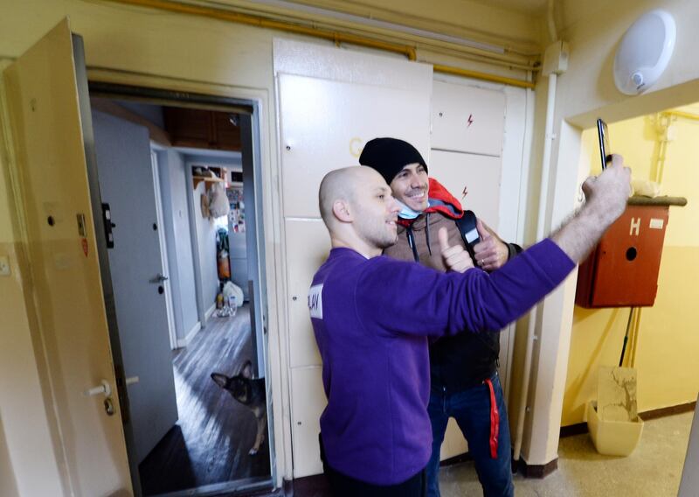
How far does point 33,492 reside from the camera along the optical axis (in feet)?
4.26

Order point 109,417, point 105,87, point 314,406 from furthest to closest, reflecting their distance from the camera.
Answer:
point 314,406
point 105,87
point 109,417

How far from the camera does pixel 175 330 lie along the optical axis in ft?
11.2

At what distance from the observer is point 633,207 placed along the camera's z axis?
176cm

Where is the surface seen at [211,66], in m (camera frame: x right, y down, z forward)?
(-0.63, -0.83, 1.29)

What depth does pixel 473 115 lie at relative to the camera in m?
1.67

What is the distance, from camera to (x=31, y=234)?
120 centimetres

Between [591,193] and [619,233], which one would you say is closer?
[591,193]

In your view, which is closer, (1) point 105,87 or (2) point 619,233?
(1) point 105,87

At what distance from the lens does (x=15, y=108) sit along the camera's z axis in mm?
1123

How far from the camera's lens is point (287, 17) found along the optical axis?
1334 mm

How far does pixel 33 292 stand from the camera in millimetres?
1244

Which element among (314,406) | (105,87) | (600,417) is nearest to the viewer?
(105,87)

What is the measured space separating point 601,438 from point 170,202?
4391 millimetres

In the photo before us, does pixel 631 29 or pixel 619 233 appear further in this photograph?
pixel 619 233

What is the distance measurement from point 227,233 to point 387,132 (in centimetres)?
461

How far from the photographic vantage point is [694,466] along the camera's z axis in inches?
31.9

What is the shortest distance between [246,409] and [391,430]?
213 cm

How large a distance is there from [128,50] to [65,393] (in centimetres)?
149

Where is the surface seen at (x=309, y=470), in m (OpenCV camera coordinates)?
(-0.22, 1.25, 1.60)

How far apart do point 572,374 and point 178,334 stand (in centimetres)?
399

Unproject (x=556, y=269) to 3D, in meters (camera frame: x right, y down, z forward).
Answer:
(0.42, 0.04, 0.57)

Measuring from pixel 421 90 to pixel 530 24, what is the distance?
881 mm
